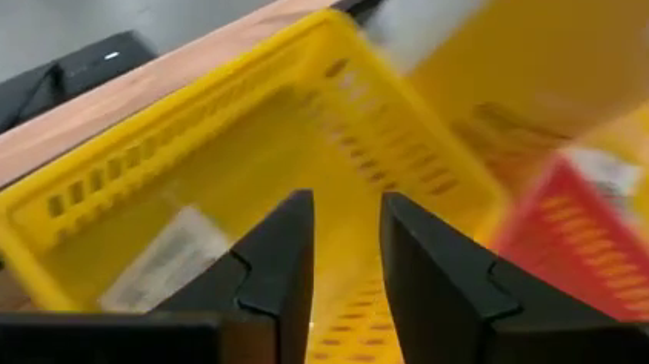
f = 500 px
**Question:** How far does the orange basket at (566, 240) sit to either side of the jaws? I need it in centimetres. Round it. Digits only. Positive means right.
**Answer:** +12

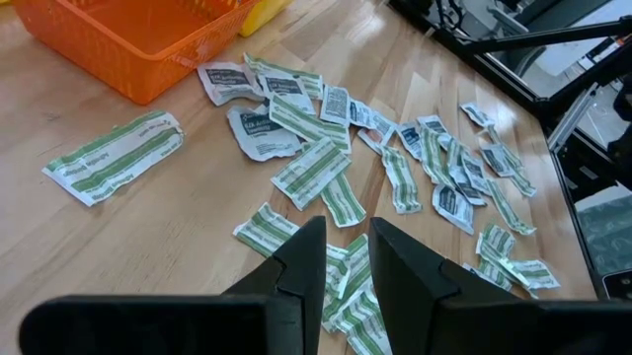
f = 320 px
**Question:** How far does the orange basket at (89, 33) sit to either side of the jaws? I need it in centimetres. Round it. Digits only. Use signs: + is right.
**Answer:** -15

